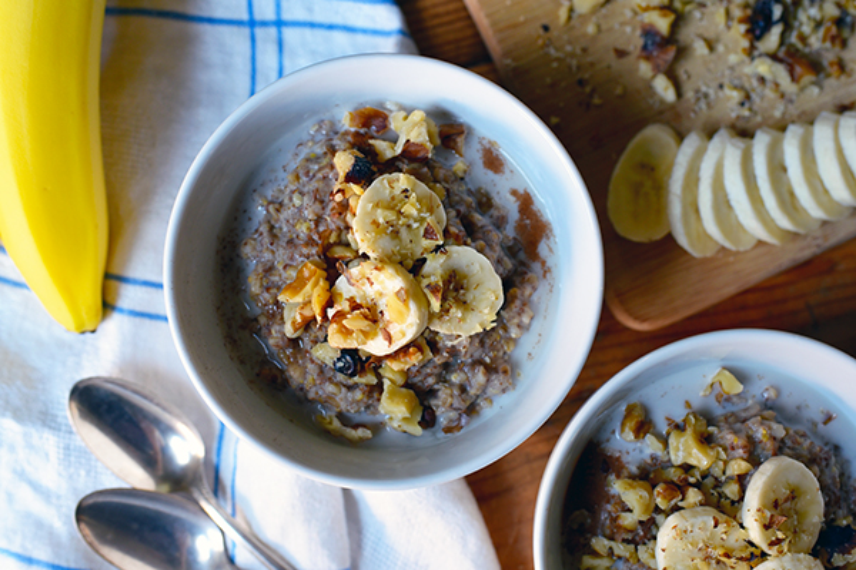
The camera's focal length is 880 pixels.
Question: Which is farther from the spot the photo was taken from, the banana slice located at column 689, row 198 or the banana slice on oatmeal located at column 375, row 308?
Answer: The banana slice

Question: Set the gripper width for the white ceramic bowl located at column 267, row 154: how wide is it? No need to be exact.
Answer: ~6 inches

Question: Estimate the actual length of the chopped walnut located at column 306, row 298. No need to be exact.
Answer: ~1 inch

Question: What's the depth to the white ceramic bowl located at column 267, row 154? No need to be exact.
Answer: ~12 inches

Question: Along whichever side is longest, how long is the banana slice located at column 689, row 198? No need to be exact.
Answer: ~2 inches

Question: Does the banana slice on oatmeal located at column 375, row 308 have a width larger than 2 inches? (Y/N)
Answer: N

